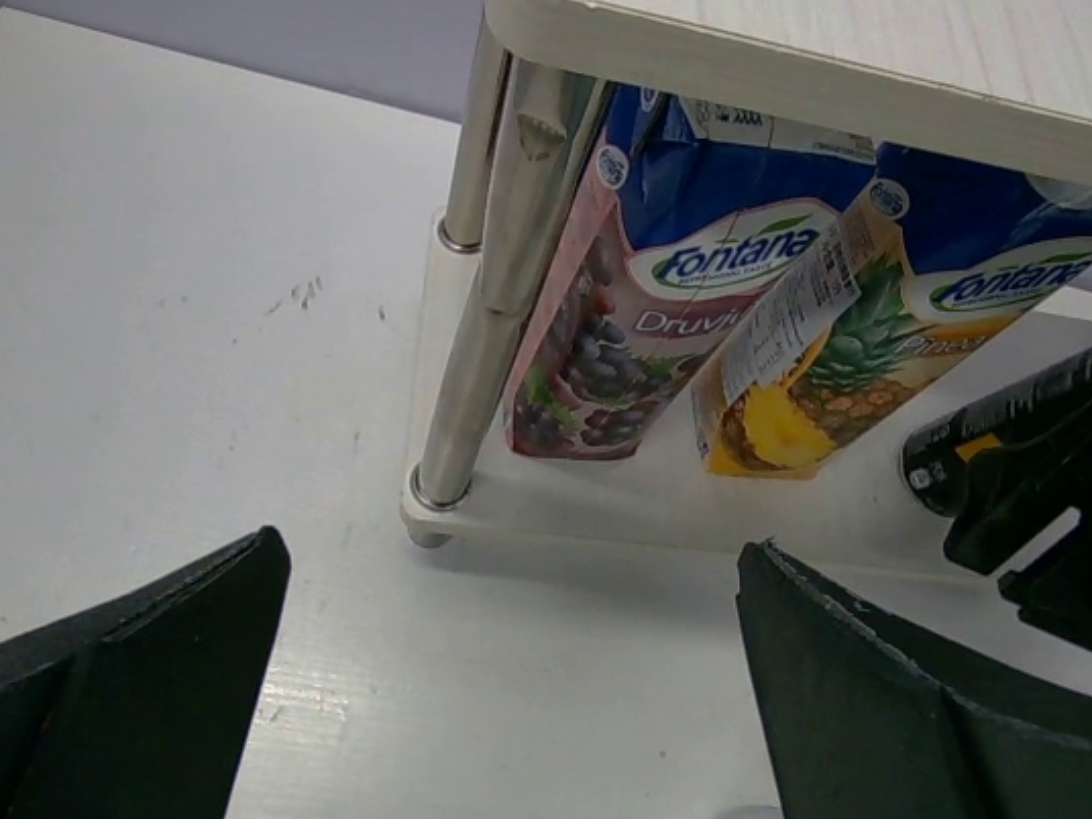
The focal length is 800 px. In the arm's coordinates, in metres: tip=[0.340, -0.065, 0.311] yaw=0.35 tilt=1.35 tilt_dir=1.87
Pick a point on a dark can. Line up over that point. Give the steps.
Dark can: pixel (1017, 414)
Spot straight below the gripper: (391, 743)
Error right in the picture ≈ 0.281 m
Error up in the picture ≈ 0.149 m
Picture right, in the arm's axes = (cos(yaw), sin(yaw)) = (cos(0.35), sin(0.35)) = (0.939, 0.343)
Picture up, in the arm's axes = (-sin(yaw), cos(yaw)) = (-0.343, 0.939)
Move = error right × picture right + error up × picture up = 0.281 × (0.939, 0.343) + 0.149 × (-0.343, 0.939) = (0.213, 0.236) m
Goal = tip + move = (0.340, -0.065) + (0.213, 0.236) = (0.553, 0.171) m
Length of the move = √(0.213² + 0.236²) = 0.318 m
Lined up already (within 0.02 m)? 0.318 ≥ 0.02, so no
